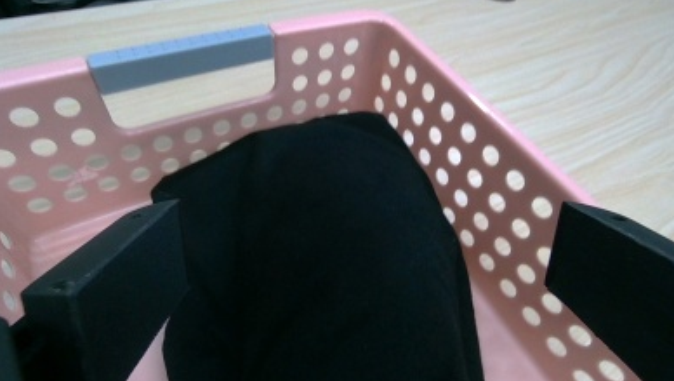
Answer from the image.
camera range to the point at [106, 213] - 199 mm
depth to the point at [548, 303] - 162 mm
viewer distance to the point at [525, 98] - 314 mm
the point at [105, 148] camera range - 174 mm
